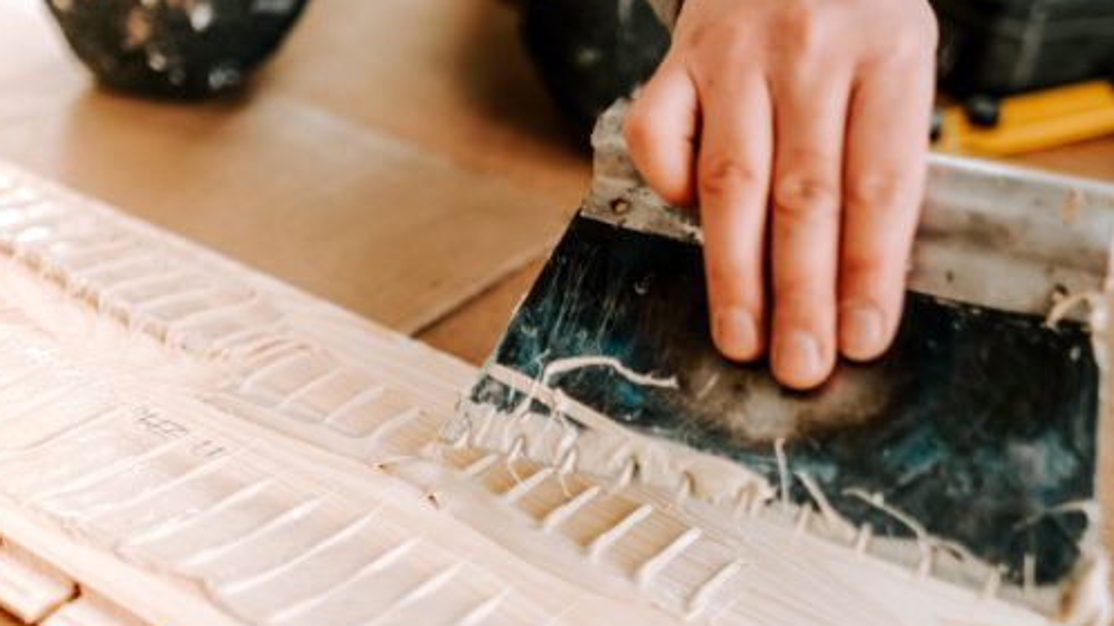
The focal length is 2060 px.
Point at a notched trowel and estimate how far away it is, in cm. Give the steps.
Location: (862, 434)
Edge pixels: (499, 347), (1097, 408)
Size in the image = sqrt((1097 - 499)^2 + (408 - 347)^2) = 601 px
True size ≈ 19.2 cm
Depth = focal length * true size / size in the image = 2060 * 19.2 / 601 = 65.8 cm
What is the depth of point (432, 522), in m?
0.698
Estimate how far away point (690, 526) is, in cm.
71.1
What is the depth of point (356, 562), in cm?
67.5
